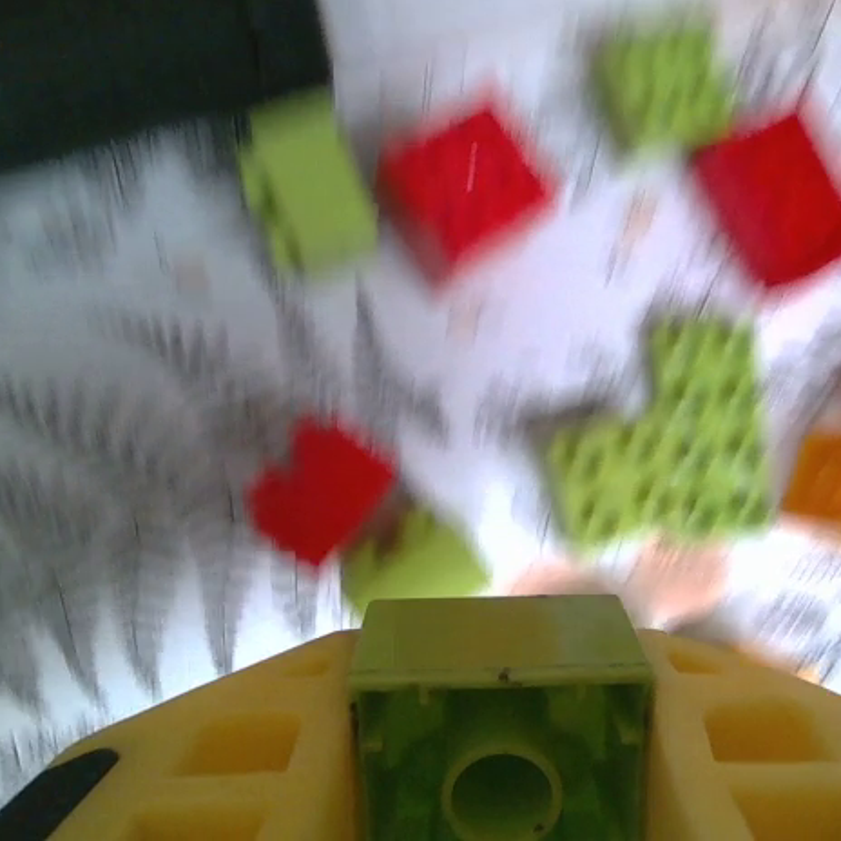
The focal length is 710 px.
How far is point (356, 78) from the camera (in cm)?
19.5
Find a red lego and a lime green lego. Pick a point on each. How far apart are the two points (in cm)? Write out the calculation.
Red lego: at (787, 216), depth ≈ 19.6 cm
Lime green lego: at (504, 709), depth ≈ 7.4 cm
Difference across the image ≈ 11.9 cm
Depth difference = 19.6 − 7.4 = 12.2 cm
Straight-line distance = √(difference across the image² + depth difference²) = √(11.9² + 12.2²) = 17.0 cm
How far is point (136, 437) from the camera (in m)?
0.180
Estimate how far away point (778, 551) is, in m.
0.214
